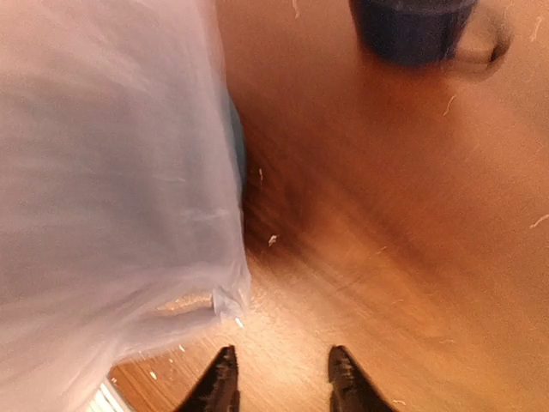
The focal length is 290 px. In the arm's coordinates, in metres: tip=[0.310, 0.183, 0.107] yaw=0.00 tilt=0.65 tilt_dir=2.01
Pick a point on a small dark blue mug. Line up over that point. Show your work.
Small dark blue mug: pixel (412, 30)
Spot straight below the gripper: (328, 307)
Gap right in the image ~ 0.069 m
Gap up in the image ~ 0.160 m
Image right, in the arm's axes = (cos(yaw), sin(yaw)) = (cos(0.00), sin(0.00)) = (1.000, 0.000)
Image up, in the arm's axes = (-sin(yaw), cos(yaw)) = (0.000, 1.000)
Move = gap right * image right + gap up * image up = 0.069 * (1.000, 0.000) + 0.160 * (0.000, 1.000) = (0.069, 0.160) m
Goal = tip + move = (0.310, 0.183) + (0.069, 0.160) = (0.379, 0.343) m
Distance to move = sqrt(0.069**2 + 0.160**2) = 0.174 m
Lined up before the move (within 0.02 m)? 0.174 >= 0.02, so no
